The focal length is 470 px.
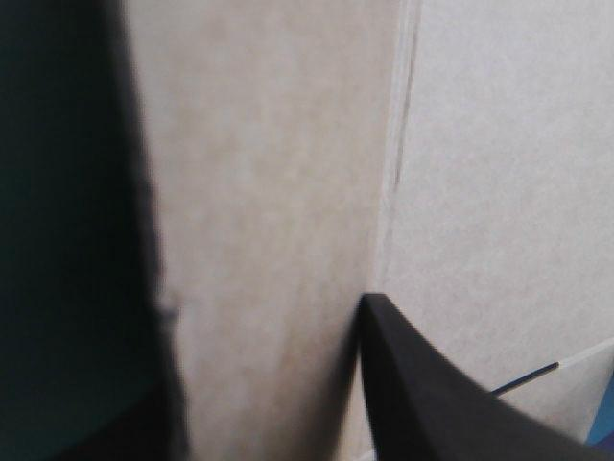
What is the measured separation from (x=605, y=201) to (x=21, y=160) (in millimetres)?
218

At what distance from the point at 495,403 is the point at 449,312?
0.115m

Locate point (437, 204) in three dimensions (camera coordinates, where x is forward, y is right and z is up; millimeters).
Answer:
(159, 45, 1)

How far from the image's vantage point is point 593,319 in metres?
0.239

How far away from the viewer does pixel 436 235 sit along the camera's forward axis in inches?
6.45

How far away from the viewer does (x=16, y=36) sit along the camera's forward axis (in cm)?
8.8

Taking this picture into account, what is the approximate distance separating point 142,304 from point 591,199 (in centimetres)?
18.3

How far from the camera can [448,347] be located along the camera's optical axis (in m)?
0.189

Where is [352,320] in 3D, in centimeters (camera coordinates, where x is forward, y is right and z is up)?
(10.9, 1.1, -2.6)

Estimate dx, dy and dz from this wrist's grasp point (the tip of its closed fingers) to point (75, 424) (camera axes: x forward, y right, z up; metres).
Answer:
(0.001, -0.059, -0.024)

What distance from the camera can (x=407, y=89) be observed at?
0.137m

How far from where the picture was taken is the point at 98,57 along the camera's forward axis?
0.312 feet

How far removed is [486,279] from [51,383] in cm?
15.0

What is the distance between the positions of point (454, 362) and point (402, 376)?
0.419ft

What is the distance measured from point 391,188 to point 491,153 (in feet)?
0.138

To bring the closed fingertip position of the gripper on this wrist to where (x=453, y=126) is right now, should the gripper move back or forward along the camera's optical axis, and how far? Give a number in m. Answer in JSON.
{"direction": "forward", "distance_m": 0.030}

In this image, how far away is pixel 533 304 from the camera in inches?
8.20

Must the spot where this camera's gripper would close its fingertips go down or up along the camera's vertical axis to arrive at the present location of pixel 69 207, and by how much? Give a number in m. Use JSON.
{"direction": "up", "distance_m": 0.031}

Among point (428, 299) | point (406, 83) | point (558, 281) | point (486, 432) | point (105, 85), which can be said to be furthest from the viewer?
point (558, 281)

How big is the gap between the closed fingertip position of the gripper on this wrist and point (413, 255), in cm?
5.7

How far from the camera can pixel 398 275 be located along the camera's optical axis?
6.35 inches

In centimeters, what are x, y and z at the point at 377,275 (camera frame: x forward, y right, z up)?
(15.6, 2.4, -2.2)

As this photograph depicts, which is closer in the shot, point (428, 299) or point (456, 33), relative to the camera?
point (456, 33)

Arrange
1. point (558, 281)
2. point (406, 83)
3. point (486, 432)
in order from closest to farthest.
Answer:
point (486, 432) → point (406, 83) → point (558, 281)

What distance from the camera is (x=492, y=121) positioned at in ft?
0.517

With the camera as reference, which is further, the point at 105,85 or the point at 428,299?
the point at 428,299
